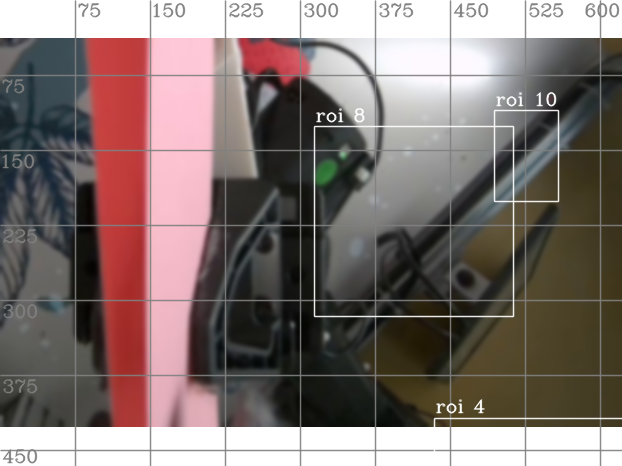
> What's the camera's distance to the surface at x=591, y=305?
~1001 millimeters
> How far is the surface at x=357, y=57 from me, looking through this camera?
~647 millimeters
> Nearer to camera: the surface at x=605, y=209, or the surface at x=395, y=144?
the surface at x=395, y=144
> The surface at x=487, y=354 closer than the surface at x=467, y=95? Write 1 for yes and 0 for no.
0
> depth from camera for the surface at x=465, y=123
~758 millimeters
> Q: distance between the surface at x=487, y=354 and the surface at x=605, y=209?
~293 millimeters
